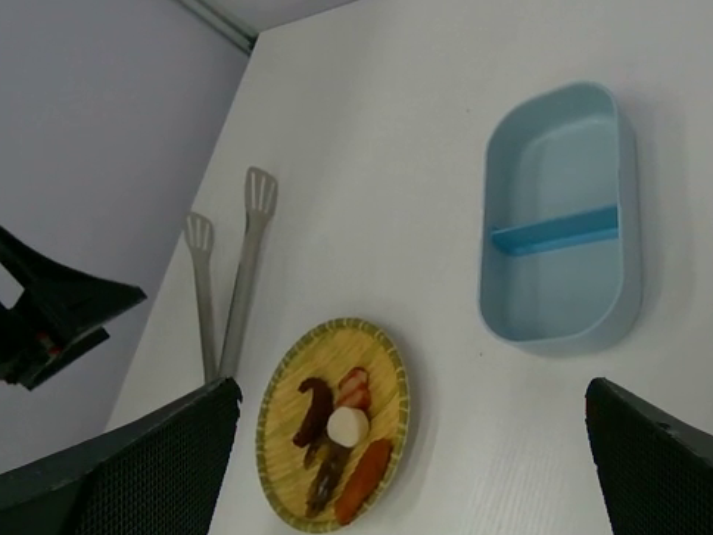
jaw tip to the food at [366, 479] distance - 29.9 centimetres
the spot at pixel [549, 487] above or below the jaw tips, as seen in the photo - below
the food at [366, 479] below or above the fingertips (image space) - below
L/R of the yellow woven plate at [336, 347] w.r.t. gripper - left
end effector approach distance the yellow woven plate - 22.4 centimetres
